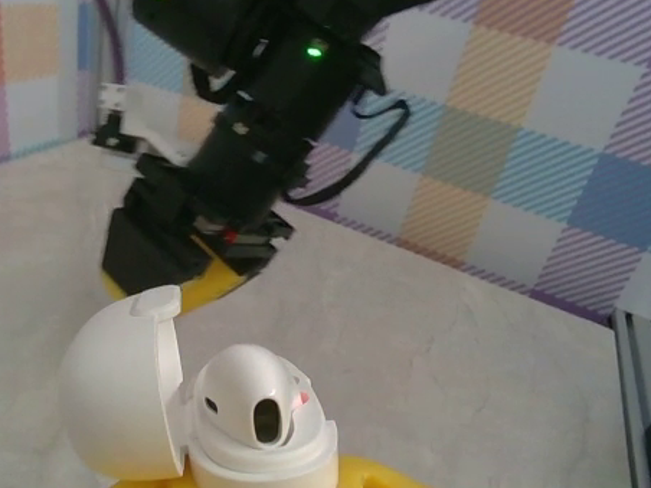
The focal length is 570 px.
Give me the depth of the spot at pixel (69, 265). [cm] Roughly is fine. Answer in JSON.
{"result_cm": 50}
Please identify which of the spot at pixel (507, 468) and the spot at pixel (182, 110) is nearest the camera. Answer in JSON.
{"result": "spot at pixel (507, 468)"}
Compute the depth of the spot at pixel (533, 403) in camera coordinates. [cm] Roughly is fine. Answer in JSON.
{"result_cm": 49}
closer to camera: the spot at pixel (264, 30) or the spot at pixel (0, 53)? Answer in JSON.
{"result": "spot at pixel (264, 30)"}
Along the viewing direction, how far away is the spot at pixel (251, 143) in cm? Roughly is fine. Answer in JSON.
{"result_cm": 31}
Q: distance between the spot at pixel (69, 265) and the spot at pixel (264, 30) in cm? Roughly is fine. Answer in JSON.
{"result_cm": 31}
